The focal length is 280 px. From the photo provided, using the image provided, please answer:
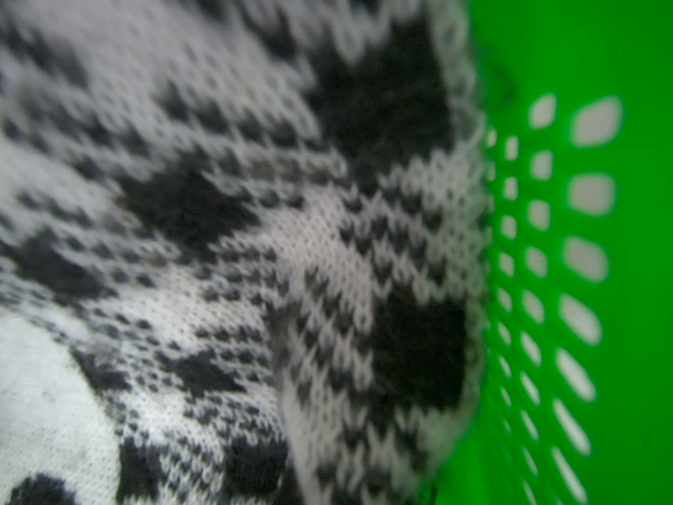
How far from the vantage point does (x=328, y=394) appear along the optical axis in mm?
106

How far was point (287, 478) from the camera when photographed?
6.7 cm

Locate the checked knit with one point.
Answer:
(190, 262)

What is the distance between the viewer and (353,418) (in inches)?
3.99

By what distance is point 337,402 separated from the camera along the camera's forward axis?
4.01 inches
